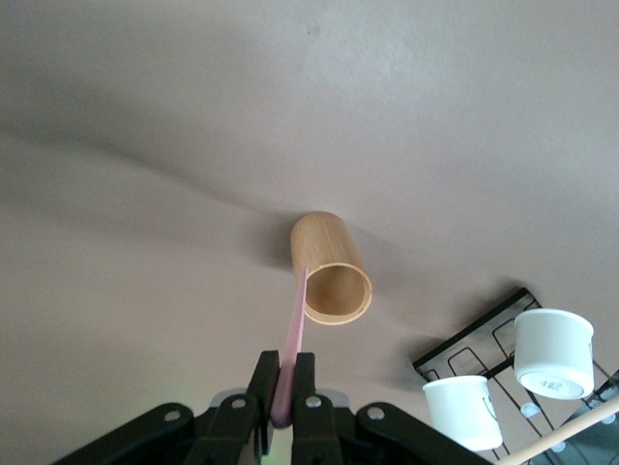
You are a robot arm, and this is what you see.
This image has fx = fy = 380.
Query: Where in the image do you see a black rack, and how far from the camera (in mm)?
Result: [464, 353], 624 millimeters
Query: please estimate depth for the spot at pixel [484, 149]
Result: The spot at pixel [484, 149] is at a depth of 464 millimeters.
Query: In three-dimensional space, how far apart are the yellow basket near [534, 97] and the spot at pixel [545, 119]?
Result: This image doesn't seem to have a yellow basket in it.
